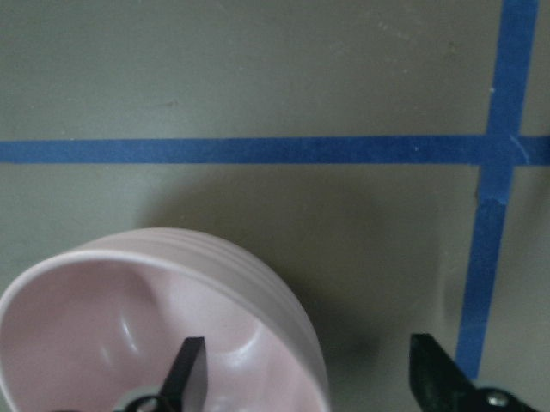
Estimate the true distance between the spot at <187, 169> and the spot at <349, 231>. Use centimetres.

6.7cm

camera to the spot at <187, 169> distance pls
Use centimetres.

15.6cm

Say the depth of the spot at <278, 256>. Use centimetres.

16.2cm

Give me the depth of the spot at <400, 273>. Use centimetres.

15.4cm

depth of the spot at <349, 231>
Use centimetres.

15.2cm

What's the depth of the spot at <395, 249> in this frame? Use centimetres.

15.0cm

